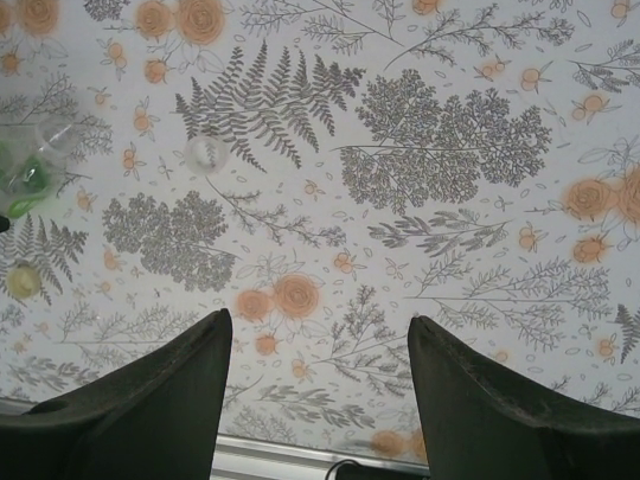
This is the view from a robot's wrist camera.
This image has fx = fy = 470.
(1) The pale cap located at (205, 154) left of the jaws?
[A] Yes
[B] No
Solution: [A] Yes
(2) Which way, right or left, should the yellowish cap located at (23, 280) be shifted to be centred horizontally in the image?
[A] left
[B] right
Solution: [B] right
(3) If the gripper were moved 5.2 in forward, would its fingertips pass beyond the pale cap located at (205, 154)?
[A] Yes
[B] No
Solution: [B] No
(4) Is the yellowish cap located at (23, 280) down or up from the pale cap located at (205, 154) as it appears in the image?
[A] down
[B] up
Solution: [A] down
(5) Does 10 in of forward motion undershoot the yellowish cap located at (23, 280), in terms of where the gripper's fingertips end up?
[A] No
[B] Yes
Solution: [A] No
